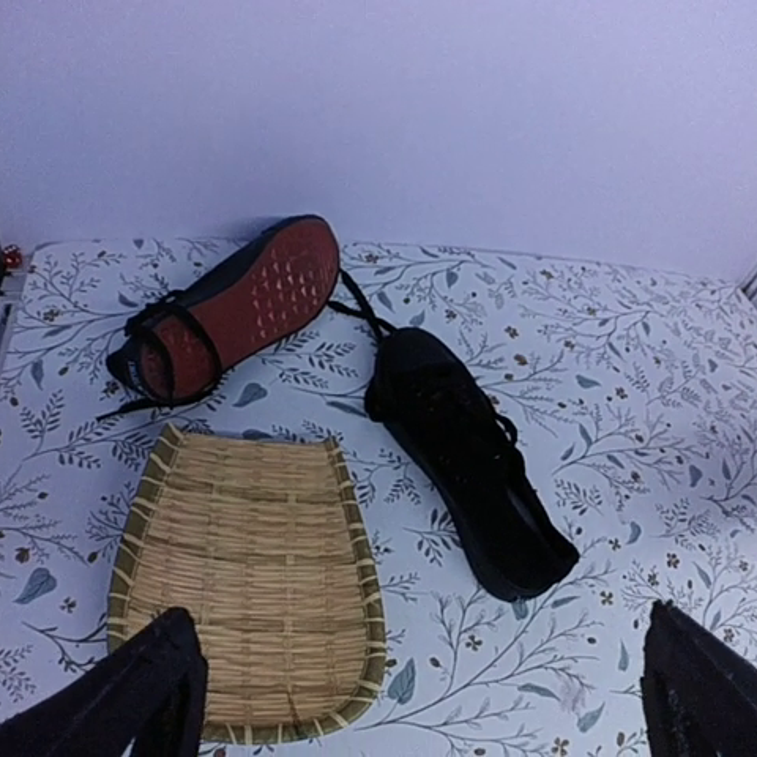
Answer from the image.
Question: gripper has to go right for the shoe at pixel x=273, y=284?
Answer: no

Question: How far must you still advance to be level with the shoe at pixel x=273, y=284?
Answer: About 36.9 centimeters, forward only.

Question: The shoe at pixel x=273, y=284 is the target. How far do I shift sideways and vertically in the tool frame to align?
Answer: Move 12.7 centimeters to the left and 3.7 centimeters down.

